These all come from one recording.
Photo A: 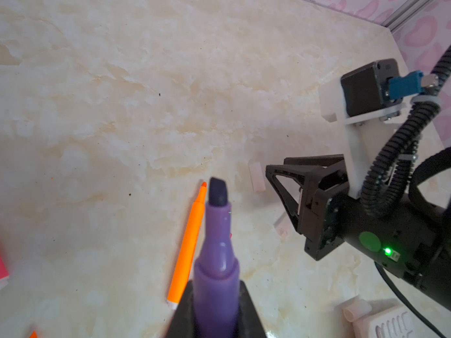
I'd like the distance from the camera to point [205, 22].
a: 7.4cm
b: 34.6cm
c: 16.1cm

b: 34.6cm

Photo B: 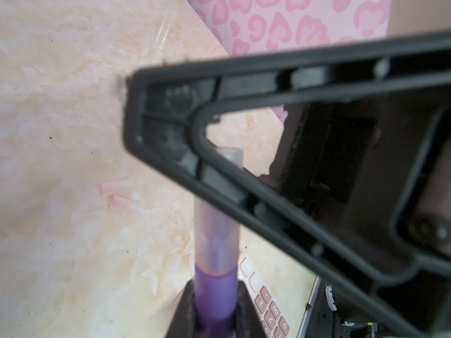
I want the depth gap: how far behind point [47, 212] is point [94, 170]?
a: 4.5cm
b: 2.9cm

a: 4.5cm

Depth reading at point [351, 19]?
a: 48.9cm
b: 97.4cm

a: 48.9cm

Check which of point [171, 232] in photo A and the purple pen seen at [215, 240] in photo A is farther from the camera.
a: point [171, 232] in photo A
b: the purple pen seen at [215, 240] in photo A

a: point [171, 232] in photo A

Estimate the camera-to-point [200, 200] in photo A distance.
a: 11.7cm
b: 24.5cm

b: 24.5cm

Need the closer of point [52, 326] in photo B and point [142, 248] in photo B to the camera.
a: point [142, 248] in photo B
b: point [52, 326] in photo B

b: point [52, 326] in photo B

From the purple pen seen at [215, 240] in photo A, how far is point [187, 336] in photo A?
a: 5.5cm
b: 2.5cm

b: 2.5cm

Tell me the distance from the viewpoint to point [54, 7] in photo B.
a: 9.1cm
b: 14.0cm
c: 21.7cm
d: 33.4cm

d: 33.4cm

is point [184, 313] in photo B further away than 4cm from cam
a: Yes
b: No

a: Yes

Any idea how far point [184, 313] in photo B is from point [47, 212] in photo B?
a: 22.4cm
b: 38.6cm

a: 22.4cm

